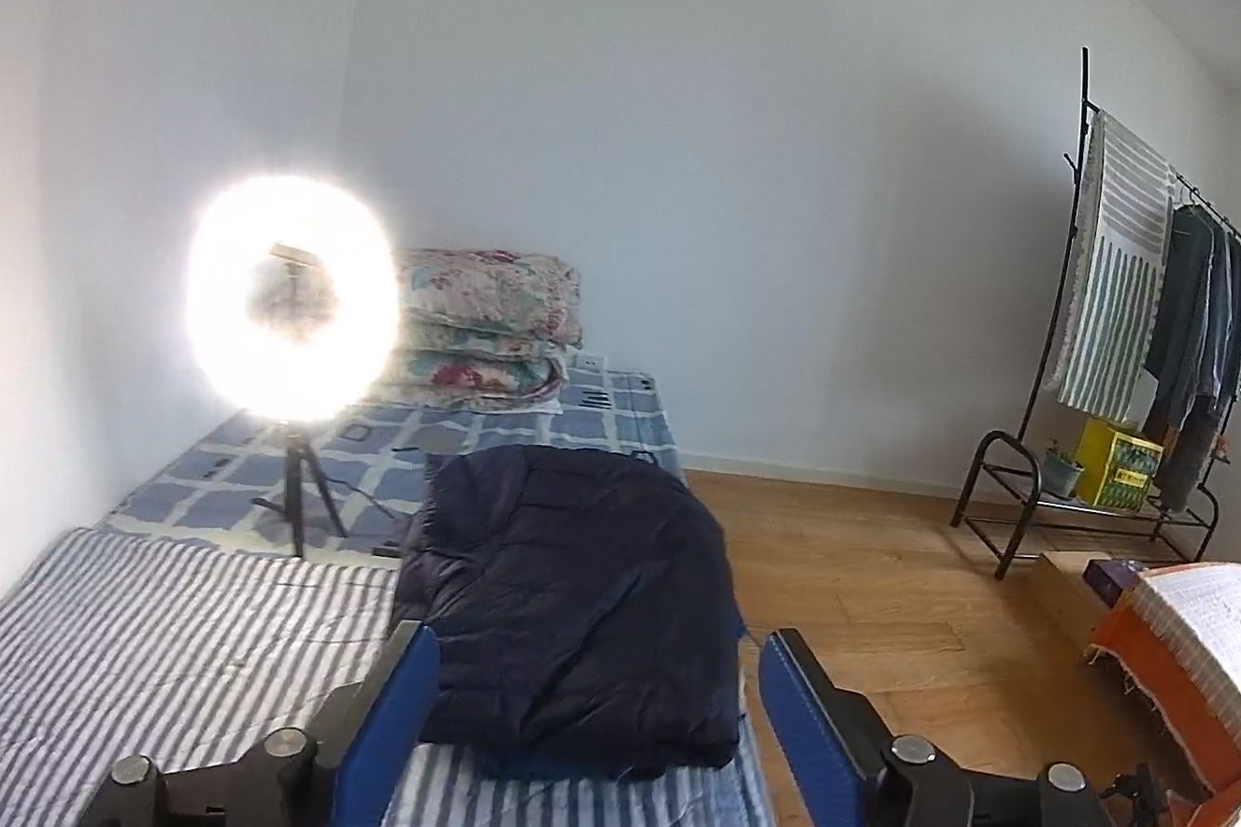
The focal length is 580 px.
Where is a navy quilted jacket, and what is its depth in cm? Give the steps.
Pixel: (580, 605)
Opposite edges: (391, 613), (739, 613)
Size in the image = 739 - 391 = 348 px
Physical size ≈ 29.8 cm
Distance = focal length × physical size / size in the image = 580 × 29.8 / 348 = 49.7 cm
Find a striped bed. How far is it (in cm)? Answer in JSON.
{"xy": [150, 652], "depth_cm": 48.6}
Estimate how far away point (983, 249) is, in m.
1.472
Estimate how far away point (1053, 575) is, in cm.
123.5
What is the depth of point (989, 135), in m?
1.298
